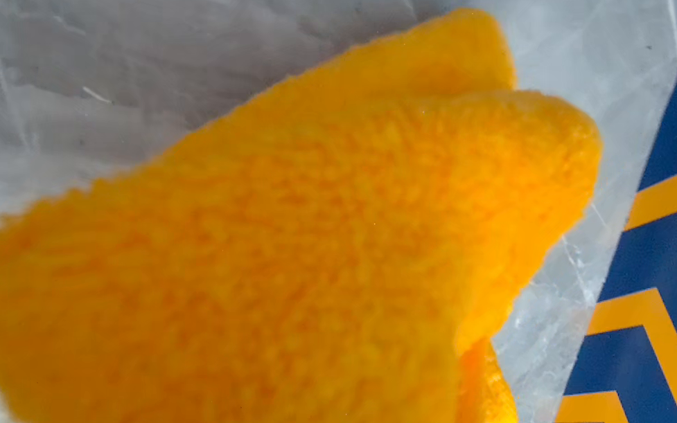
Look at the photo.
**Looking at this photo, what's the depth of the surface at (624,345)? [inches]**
Looks like 13.8 inches.

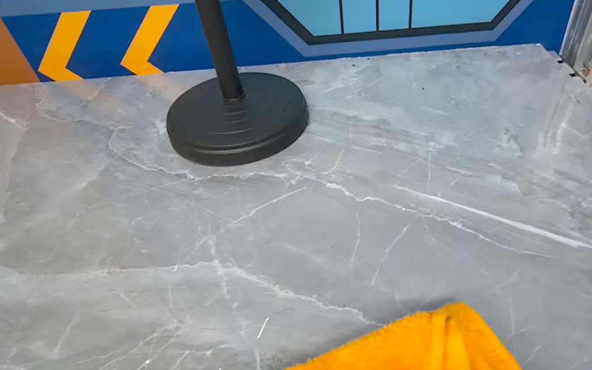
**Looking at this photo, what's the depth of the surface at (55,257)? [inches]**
Looks like 10.6 inches.

